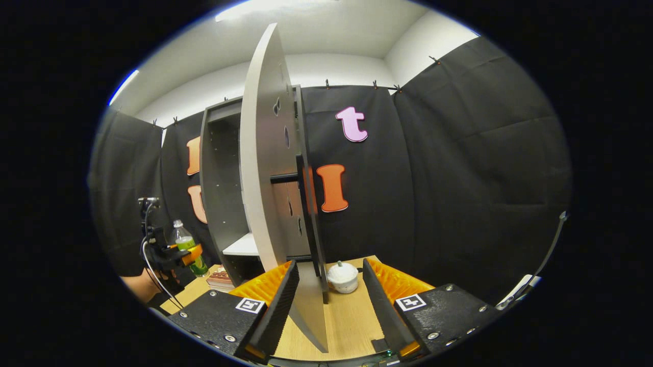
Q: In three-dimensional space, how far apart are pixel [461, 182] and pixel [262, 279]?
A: 79.2cm
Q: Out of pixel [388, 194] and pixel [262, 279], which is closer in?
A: Pixel [262, 279] is closest.
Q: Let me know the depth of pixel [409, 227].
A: I'd say 80.3cm.
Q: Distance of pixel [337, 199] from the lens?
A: Pixel [337, 199] sits about 76.5cm away.
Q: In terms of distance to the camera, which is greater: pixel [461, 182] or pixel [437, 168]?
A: Pixel [437, 168], by depth.
